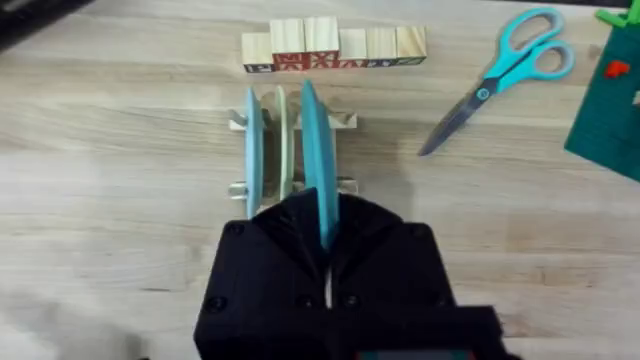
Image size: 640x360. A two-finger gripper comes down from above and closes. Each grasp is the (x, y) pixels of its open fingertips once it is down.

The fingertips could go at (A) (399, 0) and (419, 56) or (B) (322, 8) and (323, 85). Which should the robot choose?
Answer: B

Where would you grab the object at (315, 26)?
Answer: [[304, 16], [342, 72]]

